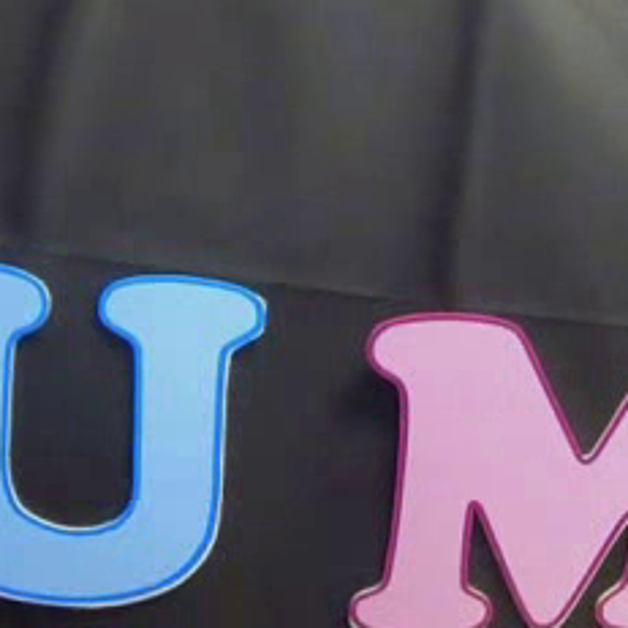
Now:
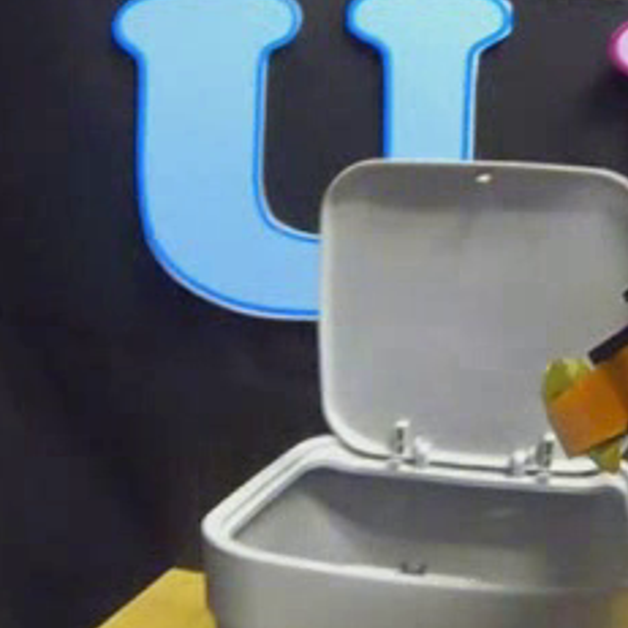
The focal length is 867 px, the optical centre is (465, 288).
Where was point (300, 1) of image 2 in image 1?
[50, 285]
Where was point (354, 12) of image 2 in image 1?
[106, 301]
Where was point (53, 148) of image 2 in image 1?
out of view
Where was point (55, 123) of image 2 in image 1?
out of view
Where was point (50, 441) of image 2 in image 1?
out of view
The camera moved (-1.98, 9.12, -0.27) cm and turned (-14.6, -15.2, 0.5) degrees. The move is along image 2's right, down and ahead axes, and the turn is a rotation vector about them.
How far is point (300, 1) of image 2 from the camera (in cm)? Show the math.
Match in image 1: (50, 285)
Lens distortion: too large to triangulate
Depth ≈ 67.0 cm
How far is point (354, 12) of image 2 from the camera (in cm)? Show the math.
Match in image 1: (106, 301)
Lens distortion: too large to triangulate
Depth ≈ 66.7 cm
